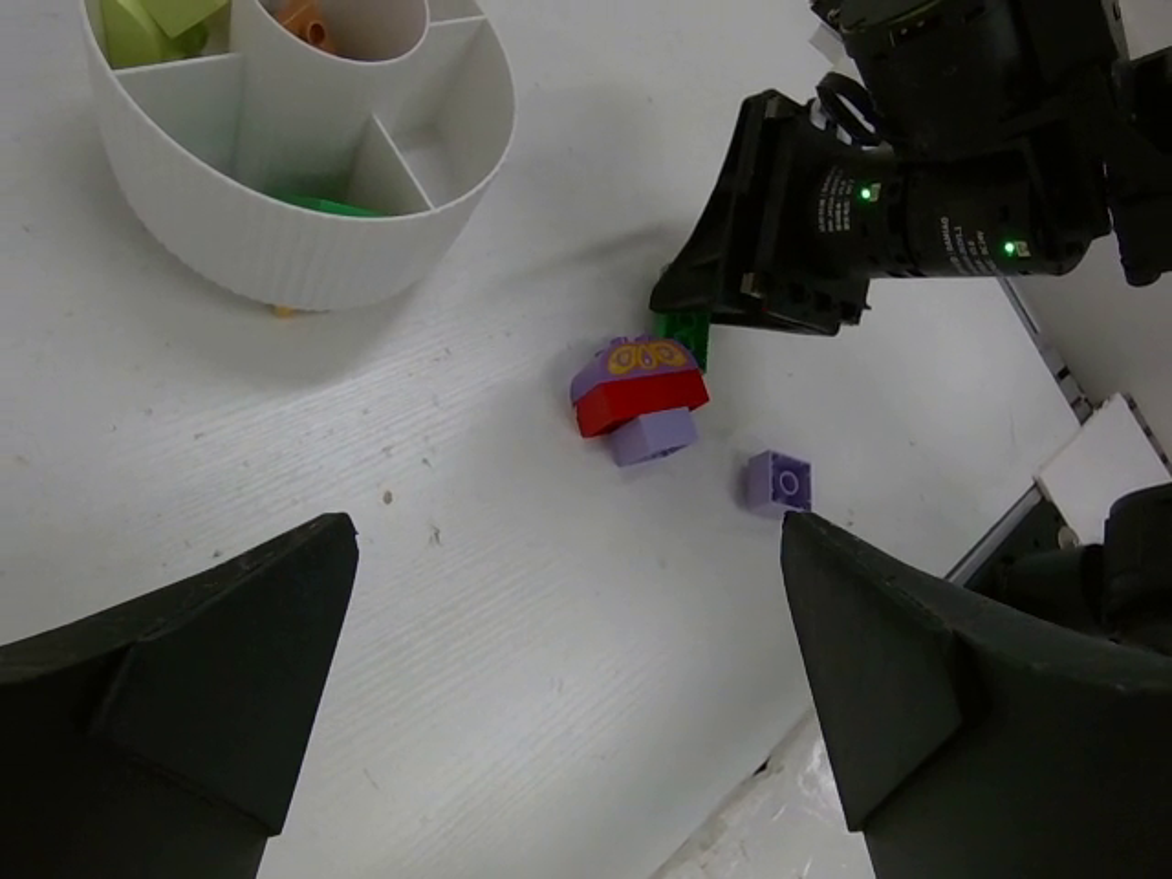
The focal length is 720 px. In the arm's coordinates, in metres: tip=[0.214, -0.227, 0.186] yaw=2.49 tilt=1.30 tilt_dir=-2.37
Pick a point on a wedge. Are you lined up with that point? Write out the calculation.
Wedge: at (156, 30)
Going straight down, the gripper lands at: (381, 631)
Gap right in the picture ≈ -0.116 m
Gap up in the picture ≈ 0.195 m
Picture right, in the arm's axes = (cos(yaw), sin(yaw)) = (cos(2.49), sin(2.49)) = (-0.795, 0.606)
Picture up, in the arm's axes = (-sin(yaw), cos(yaw)) = (-0.606, -0.795)
Move = gap right * picture right + gap up * picture up = -0.116 * (-0.795, 0.606) + 0.195 * (-0.606, -0.795) = (-0.026, -0.225) m
Target = tip + move = (0.214, -0.227) + (-0.026, -0.225) = (0.188, -0.452) m
Length of the move = sqrt((-0.026)^2 + (-0.225)^2) = 0.226 m
Lined up (within 0.02 m)? 0.226 >= 0.02, so no
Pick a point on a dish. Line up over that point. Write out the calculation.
Dish: at (273, 222)
Going straight down, the gripper lands at: (381, 631)
Gap right in the picture ≈ -0.067 m
Gap up in the picture ≈ 0.119 m
Picture right, in the arm's axes = (cos(yaw), sin(yaw)) = (cos(2.49), sin(2.49)) = (-0.795, 0.606)
Picture up, in the arm's axes = (-sin(yaw), cos(yaw)) = (-0.606, -0.795)
Move = gap right * picture right + gap up * picture up = -0.067 * (-0.795, 0.606) + 0.119 * (-0.606, -0.795) = (-0.019, -0.135) m
Target = tip + move = (0.214, -0.227) + (-0.019, -0.135) = (0.195, -0.362) m
Length of the move = sqrt((-0.019)^2 + (-0.135)^2) = 0.136 m
Lined up already (within 0.02 m)? 0.136 >= 0.02, so no
